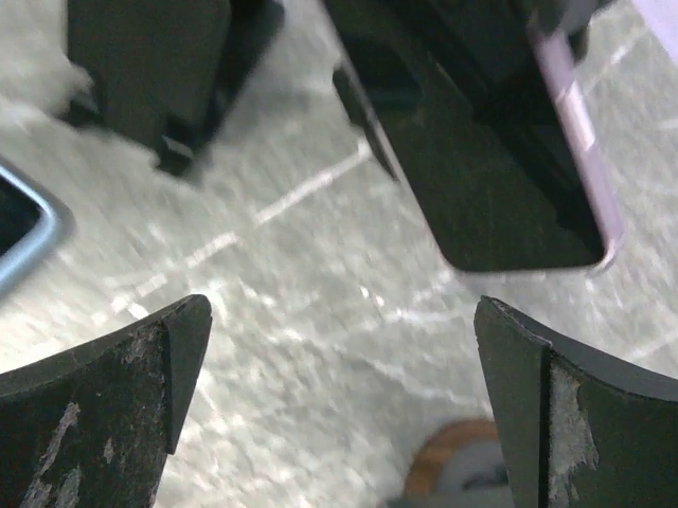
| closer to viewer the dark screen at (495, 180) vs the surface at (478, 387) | The dark screen at (495, 180) |
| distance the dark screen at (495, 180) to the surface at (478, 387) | 0.158 meters |
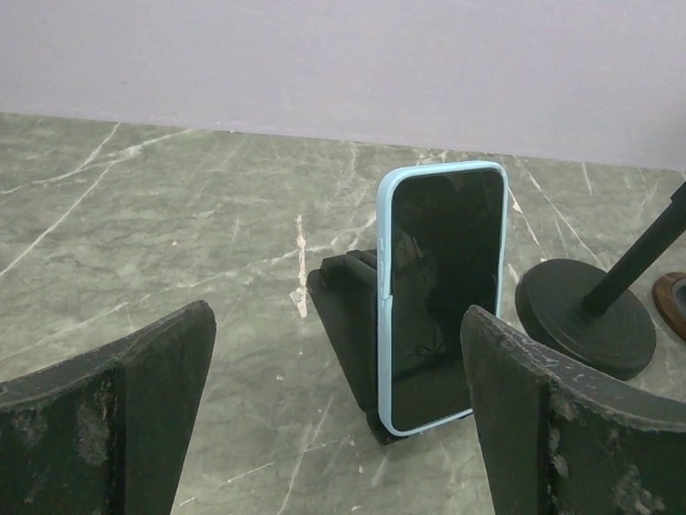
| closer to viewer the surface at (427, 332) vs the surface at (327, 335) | The surface at (427, 332) |
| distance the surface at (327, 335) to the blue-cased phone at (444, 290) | 0.108 meters |
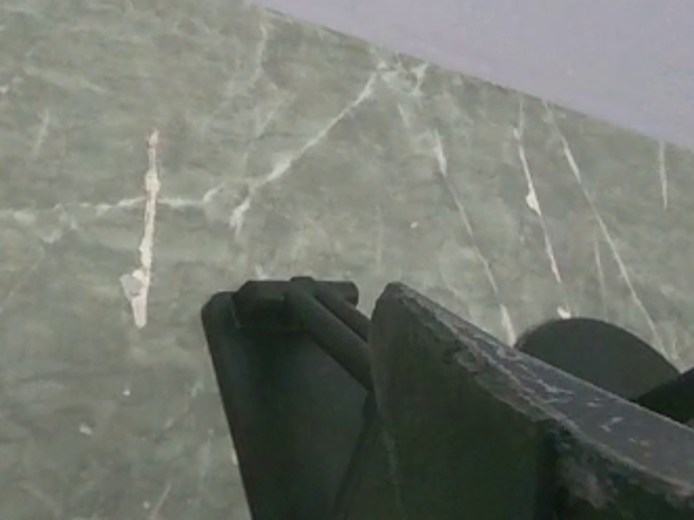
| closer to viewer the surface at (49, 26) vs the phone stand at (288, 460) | The phone stand at (288, 460) |
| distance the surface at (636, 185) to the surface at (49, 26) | 0.364 meters |
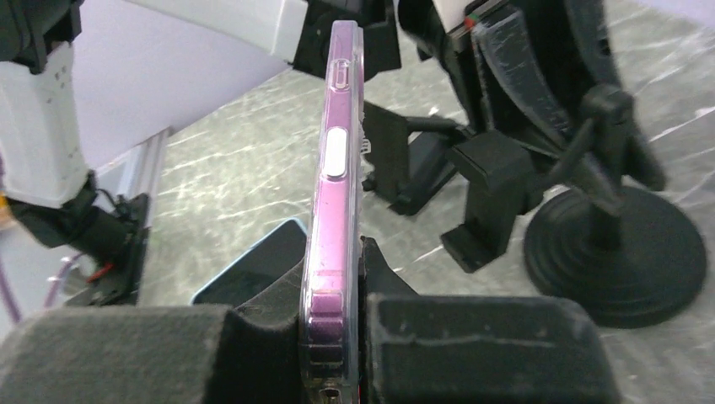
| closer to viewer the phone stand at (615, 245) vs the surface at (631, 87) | The phone stand at (615, 245) |
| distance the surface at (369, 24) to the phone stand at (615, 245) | 0.229 meters |
